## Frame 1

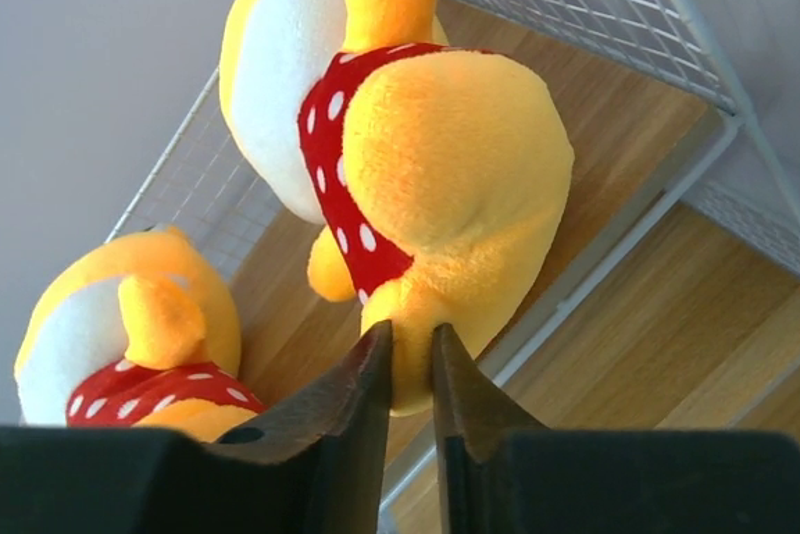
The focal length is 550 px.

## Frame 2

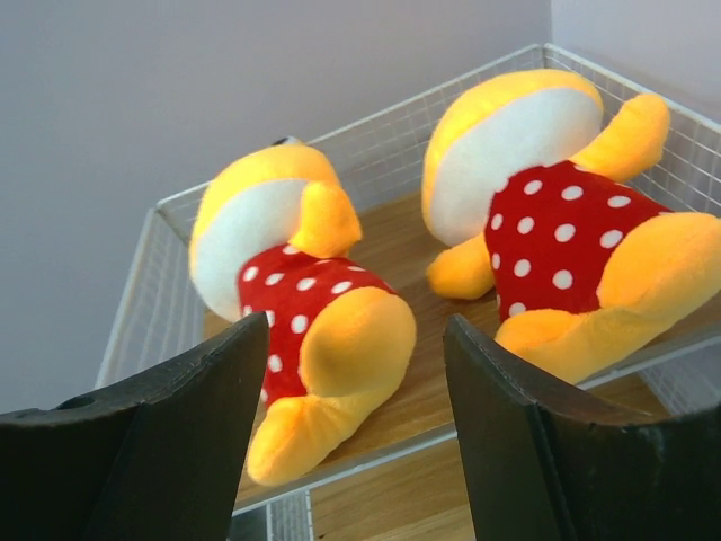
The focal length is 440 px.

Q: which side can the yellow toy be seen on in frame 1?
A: Left.
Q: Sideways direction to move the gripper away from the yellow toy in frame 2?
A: Left.
